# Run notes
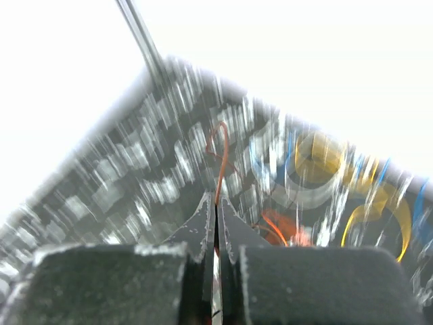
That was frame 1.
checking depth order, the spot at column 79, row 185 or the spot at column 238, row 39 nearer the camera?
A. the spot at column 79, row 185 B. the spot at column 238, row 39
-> B.
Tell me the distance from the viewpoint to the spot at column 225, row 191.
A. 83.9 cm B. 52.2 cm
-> B.
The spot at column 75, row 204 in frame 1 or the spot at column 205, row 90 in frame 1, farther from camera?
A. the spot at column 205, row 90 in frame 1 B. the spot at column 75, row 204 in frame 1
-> A.
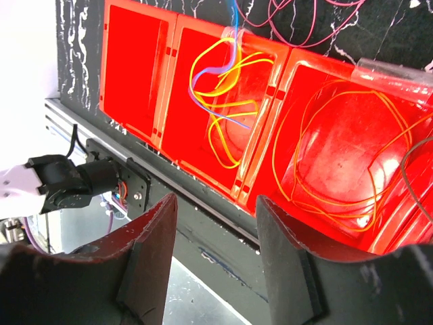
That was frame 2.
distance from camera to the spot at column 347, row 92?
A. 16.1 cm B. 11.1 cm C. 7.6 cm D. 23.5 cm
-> D.
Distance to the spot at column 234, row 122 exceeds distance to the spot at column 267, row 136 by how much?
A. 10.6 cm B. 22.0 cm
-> A.
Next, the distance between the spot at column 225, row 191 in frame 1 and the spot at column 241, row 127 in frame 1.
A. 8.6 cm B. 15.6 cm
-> B.
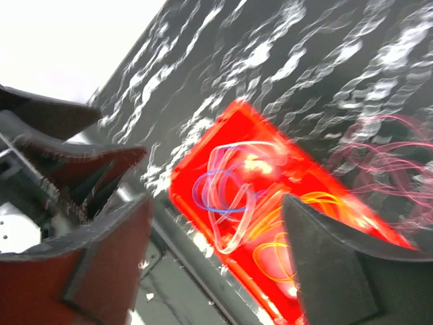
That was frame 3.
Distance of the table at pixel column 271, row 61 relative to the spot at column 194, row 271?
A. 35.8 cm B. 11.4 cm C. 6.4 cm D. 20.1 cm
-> A.
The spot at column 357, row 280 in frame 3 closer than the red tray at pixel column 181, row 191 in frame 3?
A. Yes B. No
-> A.
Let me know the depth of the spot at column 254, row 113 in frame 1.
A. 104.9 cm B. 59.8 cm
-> B.
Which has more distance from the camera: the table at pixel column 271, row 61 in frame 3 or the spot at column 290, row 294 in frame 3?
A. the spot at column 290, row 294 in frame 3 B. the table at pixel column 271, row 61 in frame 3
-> B.
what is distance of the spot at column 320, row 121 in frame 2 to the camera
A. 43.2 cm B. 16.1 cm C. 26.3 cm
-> C.
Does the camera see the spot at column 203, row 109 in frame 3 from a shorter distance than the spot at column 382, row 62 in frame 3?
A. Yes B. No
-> B.
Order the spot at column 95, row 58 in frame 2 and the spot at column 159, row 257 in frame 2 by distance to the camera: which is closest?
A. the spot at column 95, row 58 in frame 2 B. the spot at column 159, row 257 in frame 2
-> B.
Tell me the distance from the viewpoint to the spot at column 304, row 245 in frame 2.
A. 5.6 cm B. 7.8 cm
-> B.
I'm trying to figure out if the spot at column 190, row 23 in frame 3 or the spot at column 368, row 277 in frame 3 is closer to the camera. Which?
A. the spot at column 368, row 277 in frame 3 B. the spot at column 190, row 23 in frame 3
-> A.
